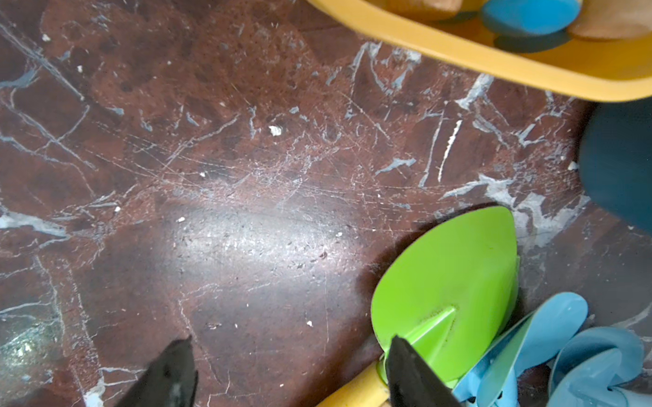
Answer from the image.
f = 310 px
Operator: Measure the point at 37,403 to the point at 144,362, straight line. Report lengths in millimeters. No need to be exact.
Robot: Approximately 69 millimeters.
Operator: Estimate how far from the lens the point at 37,403 is. Report lengths in millimeters. No need to be exact.
Robot: Approximately 177 millimeters.
Operator: Find the distance between the point at 587,206 and the camera. Report lengths in millimeters. No need to be exact.
Robot: Approximately 211 millimeters.
Operator: How far back from the lens is the point at 366,370 in millimeters? No need to be exact.
Robot: Approximately 205 millimeters.
Operator: How far apart are the point at 465,116 and the point at 259,267 in real space, point to point in millimeters? No need to be exact.
Robot: Approximately 132 millimeters.
Operator: the depth at the point at 300,261 in millimeters? No need to be exact.
Robot: Approximately 179 millimeters.
